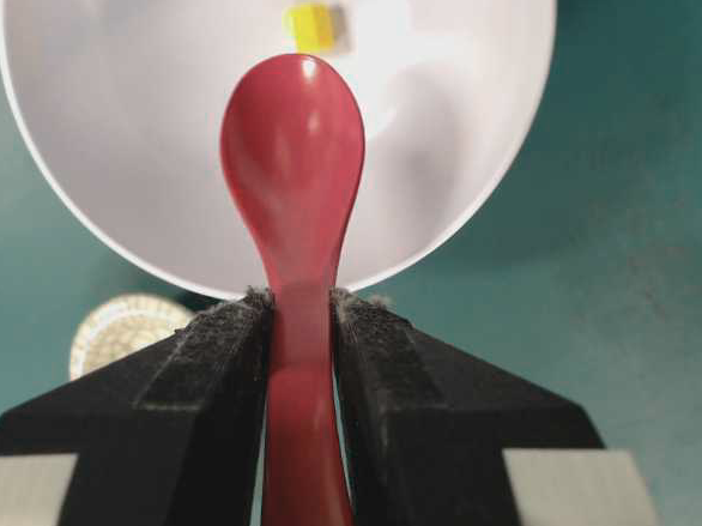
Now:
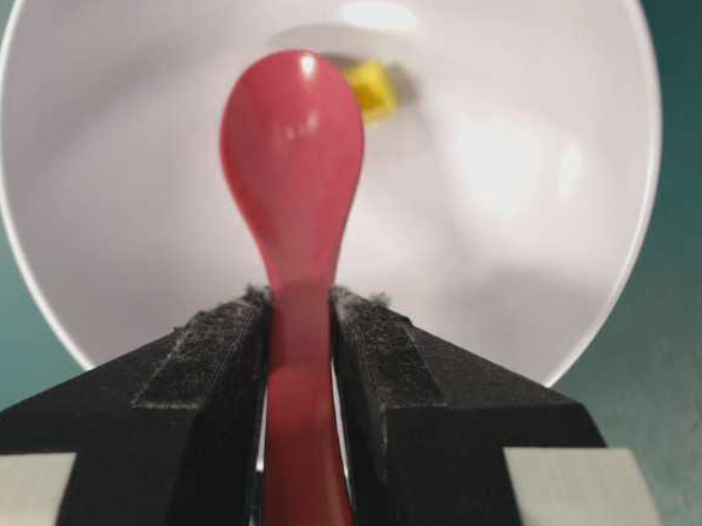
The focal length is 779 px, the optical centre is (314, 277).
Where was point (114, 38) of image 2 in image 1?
out of view
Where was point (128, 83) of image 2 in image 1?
out of view
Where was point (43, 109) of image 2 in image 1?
out of view
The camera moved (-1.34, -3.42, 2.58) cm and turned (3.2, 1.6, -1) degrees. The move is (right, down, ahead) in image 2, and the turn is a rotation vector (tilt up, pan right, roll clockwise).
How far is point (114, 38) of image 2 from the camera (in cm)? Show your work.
Match in image 1: out of view, so can't triangulate
Depth by eye: about 19.9 cm
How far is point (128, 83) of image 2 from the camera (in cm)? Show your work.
Match in image 1: out of view, so can't triangulate
Depth by eye: about 21.0 cm
